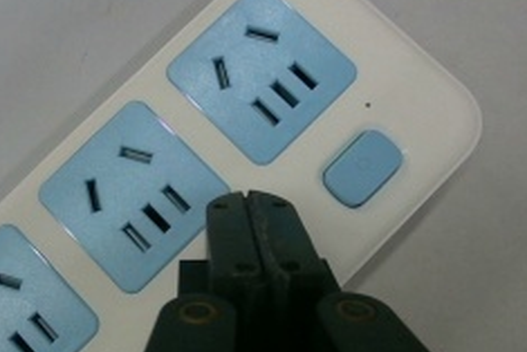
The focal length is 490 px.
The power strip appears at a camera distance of 12cm.
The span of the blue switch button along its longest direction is 2cm.
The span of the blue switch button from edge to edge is 1cm.
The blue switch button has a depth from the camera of 11cm.
